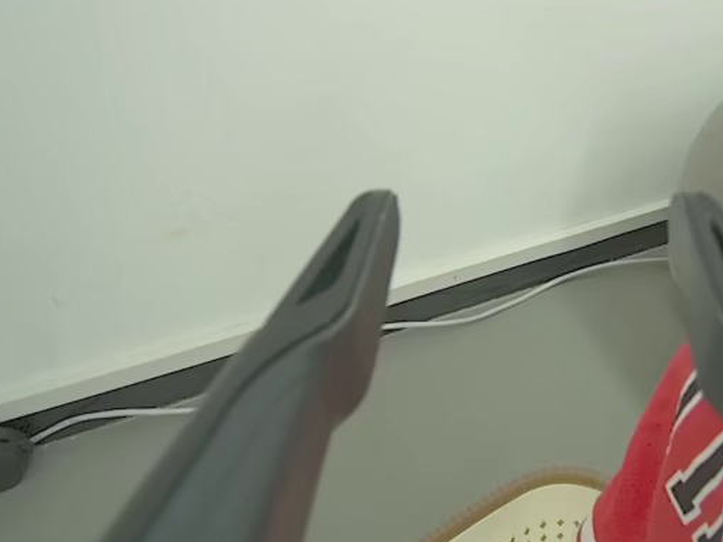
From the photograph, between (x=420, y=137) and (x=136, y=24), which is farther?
(x=420, y=137)

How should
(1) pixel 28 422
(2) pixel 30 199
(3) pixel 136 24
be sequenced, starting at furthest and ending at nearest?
(1) pixel 28 422 → (2) pixel 30 199 → (3) pixel 136 24

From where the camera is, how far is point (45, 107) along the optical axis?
21.28 inches

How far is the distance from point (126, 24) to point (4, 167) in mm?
142

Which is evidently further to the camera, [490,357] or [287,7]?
[490,357]

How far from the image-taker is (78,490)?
677 millimetres

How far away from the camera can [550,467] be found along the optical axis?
615 mm

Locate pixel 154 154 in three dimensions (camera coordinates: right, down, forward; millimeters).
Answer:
(-162, -94, 586)

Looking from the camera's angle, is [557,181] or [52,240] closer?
[52,240]

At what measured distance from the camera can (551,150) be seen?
0.69 m

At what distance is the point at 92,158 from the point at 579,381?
1.574ft

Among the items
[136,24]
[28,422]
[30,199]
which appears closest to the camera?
[136,24]

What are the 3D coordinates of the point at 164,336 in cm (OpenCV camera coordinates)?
(-17.7, 5.9, 69.9)

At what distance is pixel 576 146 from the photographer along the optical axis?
699mm

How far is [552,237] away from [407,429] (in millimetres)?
267

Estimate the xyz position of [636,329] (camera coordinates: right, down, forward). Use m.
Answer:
(0.296, 0.068, 0.719)

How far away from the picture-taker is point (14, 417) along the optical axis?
69.1 cm

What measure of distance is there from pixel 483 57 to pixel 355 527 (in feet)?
1.38

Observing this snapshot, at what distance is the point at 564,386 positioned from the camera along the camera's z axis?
68.1 centimetres

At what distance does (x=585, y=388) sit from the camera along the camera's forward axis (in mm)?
674

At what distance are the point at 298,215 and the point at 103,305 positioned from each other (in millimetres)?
181

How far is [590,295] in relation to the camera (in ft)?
2.52

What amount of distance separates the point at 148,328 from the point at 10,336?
107mm
